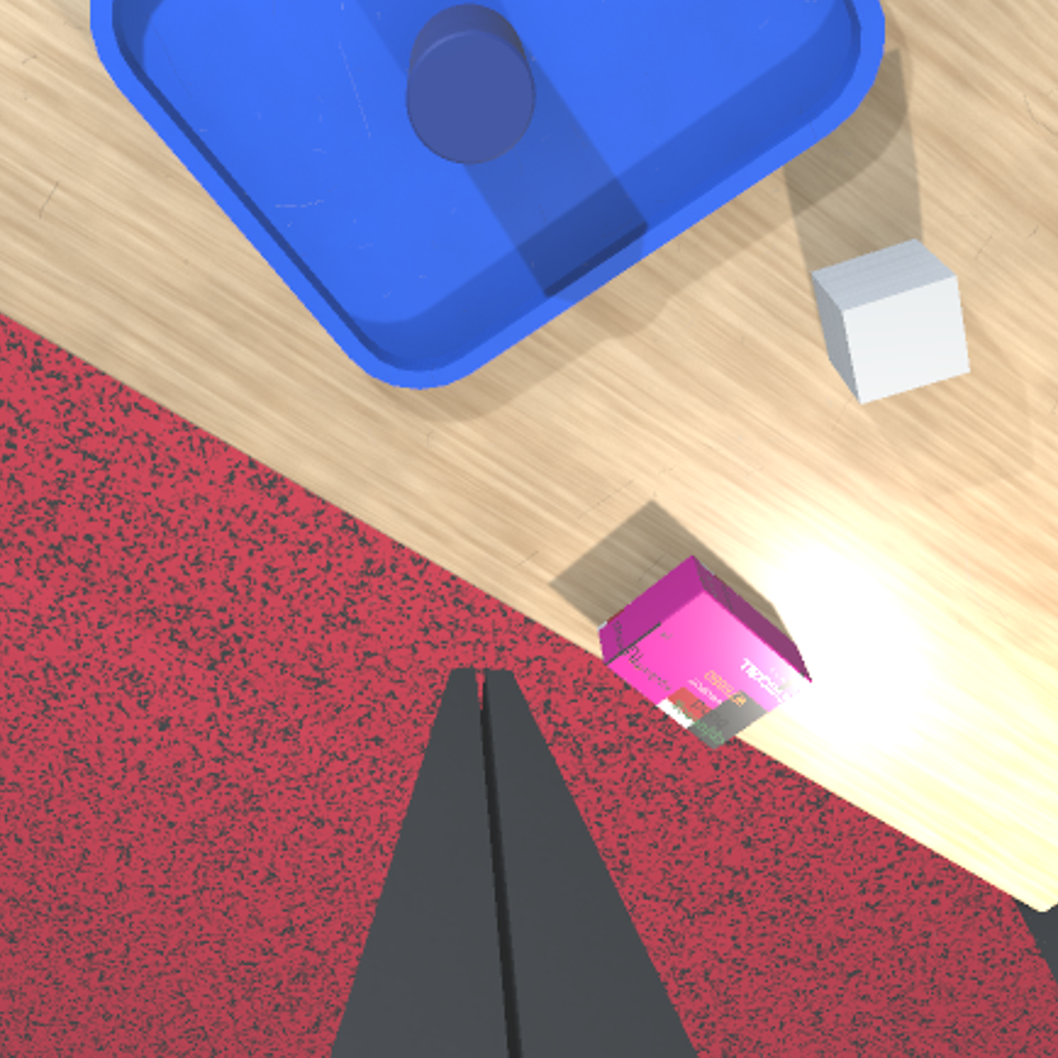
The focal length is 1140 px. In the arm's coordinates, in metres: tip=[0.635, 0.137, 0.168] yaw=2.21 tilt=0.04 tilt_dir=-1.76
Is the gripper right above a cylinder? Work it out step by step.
Cylinder: at (469, 86)
Going straight down, the gripper lands at: (452, 114)
Gap right in the image: about 0.004 m
Gap up in the image: about 0.009 m
Image right, in the arm's axes = (cos(yaw), sin(yaw)) = (cos(2.21), sin(2.21)) = (-0.597, 0.803)
Image up, in the arm's axes = (-sin(yaw), cos(yaw)) = (-0.803, -0.597)
Move = gap right * image right + gap up * image up = 0.004 * (-0.597, 0.803) + 0.009 * (-0.803, -0.597) = (-0.010, -0.002) m
New position = tip + move = (0.635, 0.137) + (-0.010, -0.002) = (0.625, 0.135) m
Length of the move = sqrt((-0.010)^2 + (-0.002)^2) = 0.010 m
Lined up (within 0.02 m)? 0.010 < 0.02, so yes
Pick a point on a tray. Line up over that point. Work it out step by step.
Tray: at (615, 35)
Going straight down, the gripper lands at: (452, 114)
Gap right in the image: about 0.056 m
Gap up in the image: about 0.016 m
Image right, in the arm's axes = (cos(yaw), sin(yaw)) = (cos(2.21), sin(2.21)) = (-0.597, 0.803)
Image up, in the arm's axes = (-sin(yaw), cos(yaw)) = (-0.803, -0.597)
Move = gap right * image right + gap up * image up = 0.056 * (-0.597, 0.803) + 0.016 * (-0.803, -0.597) = (-0.046, 0.035) m
New position = tip + move = (0.635, 0.137) + (-0.046, 0.035) = (0.589, 0.172) m
Length of the move = sqrt((-0.046)^2 + 0.035^2) = 0.058 m
Lined up before the move (within 0.02 m)? 0.058 >= 0.02, so no
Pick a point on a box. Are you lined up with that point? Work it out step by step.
Box: at (703, 654)
Going straight down, the gripper lands at: (452, 114)
Gap right in the image: about 0.120 m
Gap up in the image: about -0.232 m
Image right, in the arm's axes = (cos(yaw), sin(yaw)) = (cos(2.21), sin(2.21)) = (-0.597, 0.803)
Image up, in the arm's axes = (-sin(yaw), cos(yaw)) = (-0.803, -0.597)
Move = gap right * image right + gap up * image up = 0.120 * (-0.597, 0.803) + (-0.232) * (-0.803, -0.597) = (0.115, 0.235) m
New position = tip + move = (0.635, 0.137) + (0.115, 0.235) = (0.750, 0.372) m
Length of the move = sqrt(0.115^2 + 0.235^2) = 0.262 m
Lined up (within 0.02 m)? 0.262 >= 0.02, so no
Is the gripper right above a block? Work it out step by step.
Block: at (891, 320)
Going straight down, the gripper lands at: (452, 114)
Gap right in the image: about 0.157 m
Gap up in the image: about -0.071 m
Image right, in the arm's axes = (cos(yaw), sin(yaw)) = (cos(2.21), sin(2.21)) = (-0.597, 0.803)
Image up, in the arm's axes = (-sin(yaw), cos(yaw)) = (-0.803, -0.597)
Move = gap right * image right + gap up * image up = 0.157 * (-0.597, 0.803) + (-0.071) * (-0.803, -0.597) = (-0.037, 0.168) m
New position = tip + move = (0.635, 0.137) + (-0.037, 0.168) = (0.598, 0.305) m
Length of the move = sqrt((-0.037)^2 + 0.168^2) = 0.172 m
Lined up (within 0.02 m)? 0.172 >= 0.02, so no
